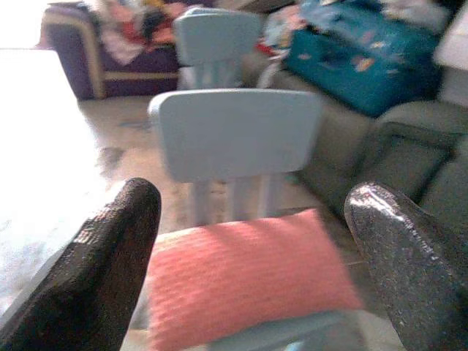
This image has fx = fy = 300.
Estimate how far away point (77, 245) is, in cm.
6.4
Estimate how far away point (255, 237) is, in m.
0.655
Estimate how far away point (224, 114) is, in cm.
59.8
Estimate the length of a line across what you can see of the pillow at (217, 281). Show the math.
Real span ≈ 41.5 cm
Edges: (149, 298), (339, 252)
Span in the image = sqrt((339 - 149)^2 + (298 - 252)^2) = 195 px
